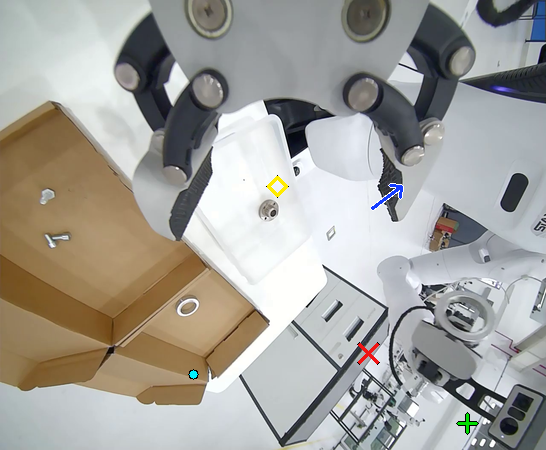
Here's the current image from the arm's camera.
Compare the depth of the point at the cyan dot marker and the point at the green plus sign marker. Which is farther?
Probably the point at the green plus sign marker.

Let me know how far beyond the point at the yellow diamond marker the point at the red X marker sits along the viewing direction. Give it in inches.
Approximately 19.5 in.

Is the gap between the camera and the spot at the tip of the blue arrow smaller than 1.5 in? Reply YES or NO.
NO.

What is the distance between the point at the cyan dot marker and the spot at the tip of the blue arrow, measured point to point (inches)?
The distance is about 25.3 in.

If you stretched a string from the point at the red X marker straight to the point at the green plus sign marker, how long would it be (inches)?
Best guess: 247.6 in.

